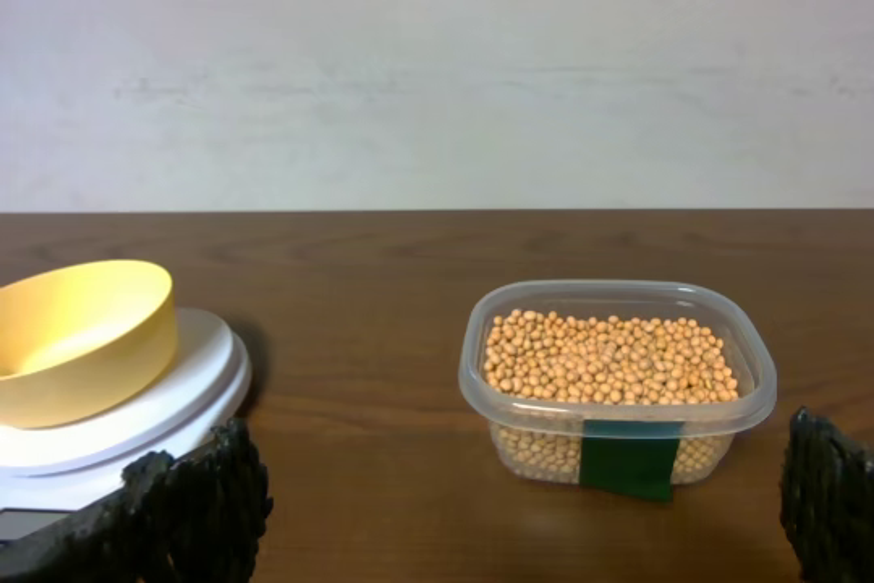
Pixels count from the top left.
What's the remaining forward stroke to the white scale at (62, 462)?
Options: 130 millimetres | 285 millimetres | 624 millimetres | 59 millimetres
130 millimetres
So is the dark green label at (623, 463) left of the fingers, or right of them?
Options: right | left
right
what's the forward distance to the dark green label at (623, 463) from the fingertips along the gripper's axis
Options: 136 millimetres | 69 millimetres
136 millimetres
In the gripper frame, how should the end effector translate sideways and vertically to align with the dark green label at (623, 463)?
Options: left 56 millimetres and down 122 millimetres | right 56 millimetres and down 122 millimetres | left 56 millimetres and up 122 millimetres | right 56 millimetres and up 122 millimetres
right 56 millimetres and down 122 millimetres
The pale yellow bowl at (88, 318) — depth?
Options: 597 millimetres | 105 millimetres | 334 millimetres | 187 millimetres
334 millimetres
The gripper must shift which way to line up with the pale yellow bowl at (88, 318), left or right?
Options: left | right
left
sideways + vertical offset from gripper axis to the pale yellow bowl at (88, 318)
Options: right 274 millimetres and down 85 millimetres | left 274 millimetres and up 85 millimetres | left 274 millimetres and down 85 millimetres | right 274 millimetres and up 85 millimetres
left 274 millimetres and down 85 millimetres
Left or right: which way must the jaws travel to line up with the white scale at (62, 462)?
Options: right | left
left
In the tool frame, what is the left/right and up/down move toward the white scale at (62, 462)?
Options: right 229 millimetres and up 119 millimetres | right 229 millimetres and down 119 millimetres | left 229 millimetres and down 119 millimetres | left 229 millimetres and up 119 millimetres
left 229 millimetres and down 119 millimetres
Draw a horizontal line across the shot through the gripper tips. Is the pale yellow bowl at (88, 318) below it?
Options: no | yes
no
